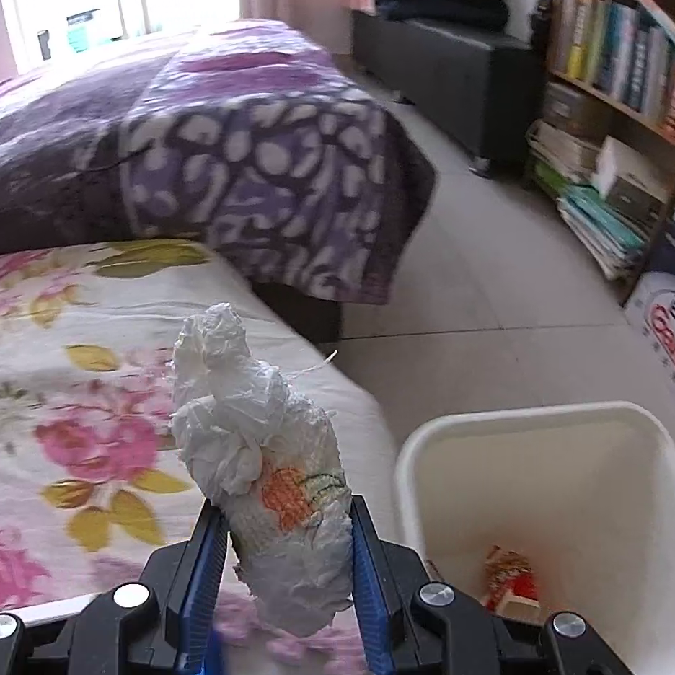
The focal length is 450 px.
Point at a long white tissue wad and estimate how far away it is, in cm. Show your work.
Pixel: (255, 444)
Edges: (207, 496), (334, 434)
Span in the image = sqrt((334 - 207)**2 + (496 - 434)**2) = 141 px
True span ~ 3.5 cm
Depth = focal length * true span / span in the image = 450 * 3.5 / 141 = 11.2 cm
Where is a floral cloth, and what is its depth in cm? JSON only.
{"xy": [39, 484], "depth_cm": 24.4}
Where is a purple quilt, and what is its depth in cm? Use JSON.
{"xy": [235, 138], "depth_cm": 38.7}
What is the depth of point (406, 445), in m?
0.246
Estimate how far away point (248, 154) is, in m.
0.393
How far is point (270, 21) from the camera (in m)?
1.123
